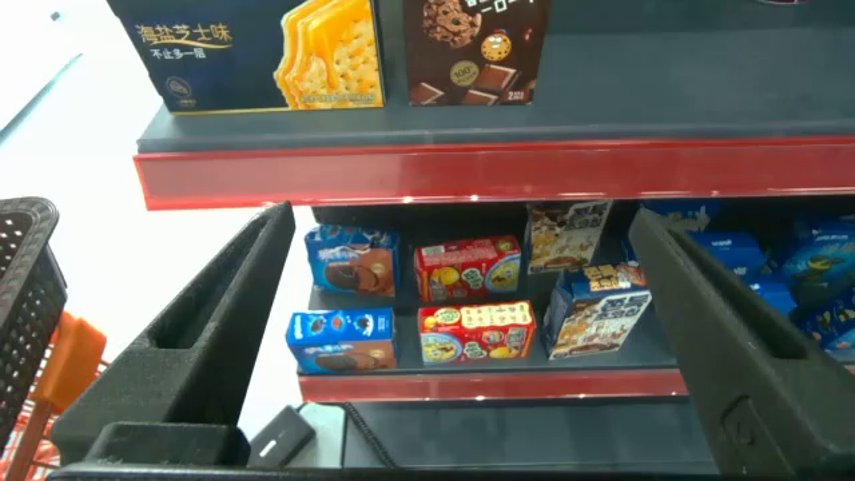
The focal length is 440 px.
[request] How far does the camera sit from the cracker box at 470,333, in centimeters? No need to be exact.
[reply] It's 54 centimeters away.
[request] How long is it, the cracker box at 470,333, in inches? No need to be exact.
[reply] close to 5 inches
